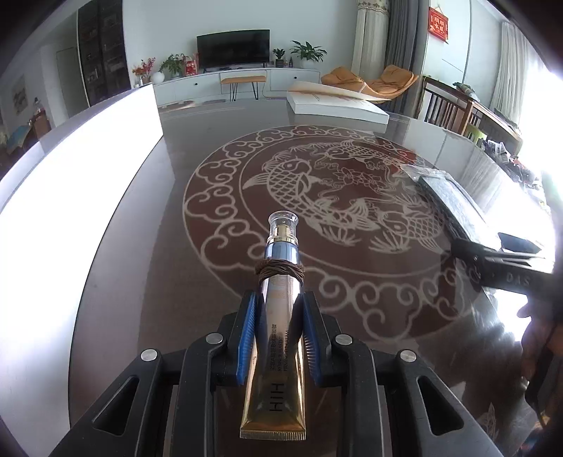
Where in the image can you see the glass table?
[169, 246]

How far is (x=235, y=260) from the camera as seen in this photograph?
6.05 inches

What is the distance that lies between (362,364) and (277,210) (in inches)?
5.84

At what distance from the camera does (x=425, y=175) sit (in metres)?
0.226

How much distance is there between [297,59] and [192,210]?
9.518 feet

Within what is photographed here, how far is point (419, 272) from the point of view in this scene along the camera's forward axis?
148mm

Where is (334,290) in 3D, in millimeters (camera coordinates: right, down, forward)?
(40, 31, 140)

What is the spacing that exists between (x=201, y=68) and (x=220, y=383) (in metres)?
3.091

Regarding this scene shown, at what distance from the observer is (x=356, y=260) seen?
6.13 inches

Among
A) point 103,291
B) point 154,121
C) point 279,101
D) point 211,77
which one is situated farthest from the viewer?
point 211,77

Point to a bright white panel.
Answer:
[77, 197]

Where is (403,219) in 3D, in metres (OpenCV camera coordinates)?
(0.124, -0.023, 0.186)

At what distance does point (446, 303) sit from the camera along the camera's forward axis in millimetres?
129

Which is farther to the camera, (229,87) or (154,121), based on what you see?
(229,87)

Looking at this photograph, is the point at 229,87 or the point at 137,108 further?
the point at 229,87

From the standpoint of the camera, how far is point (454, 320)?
0.391ft

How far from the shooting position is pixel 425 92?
1.447m

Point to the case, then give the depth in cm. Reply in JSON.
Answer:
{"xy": [454, 204], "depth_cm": 18.5}

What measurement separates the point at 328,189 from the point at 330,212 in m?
0.035

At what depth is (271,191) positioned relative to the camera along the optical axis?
8.02 inches
